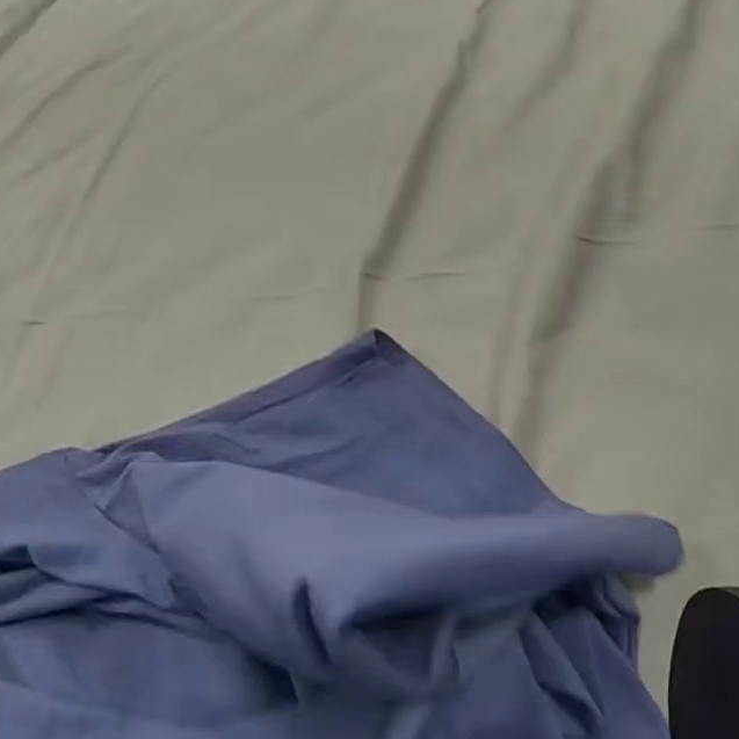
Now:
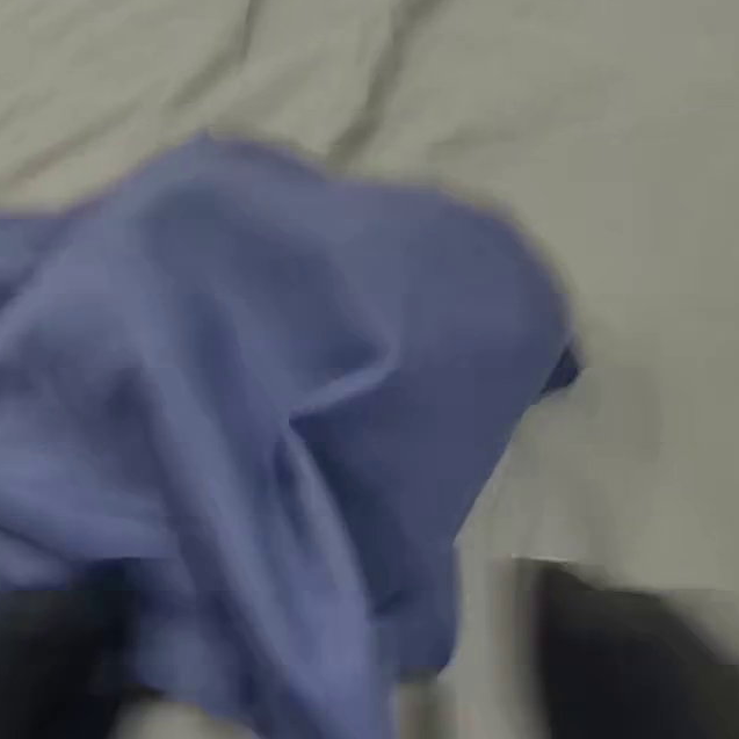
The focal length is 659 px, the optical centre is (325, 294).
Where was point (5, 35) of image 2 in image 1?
[81, 303]
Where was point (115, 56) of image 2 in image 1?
[211, 371]
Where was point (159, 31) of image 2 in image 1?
[258, 338]
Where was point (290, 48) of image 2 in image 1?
[412, 388]
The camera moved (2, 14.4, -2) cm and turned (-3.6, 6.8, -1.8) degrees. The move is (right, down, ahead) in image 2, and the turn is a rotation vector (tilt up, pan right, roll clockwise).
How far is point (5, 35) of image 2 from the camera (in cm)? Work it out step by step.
Match in image 1: (81, 303)
Lens distortion: too large to triangulate
Depth by eye ≈ 37.4 cm
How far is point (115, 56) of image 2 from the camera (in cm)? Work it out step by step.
Match in image 1: (211, 371)
Lens distortion: too large to triangulate
Depth by eye ≈ 33.1 cm
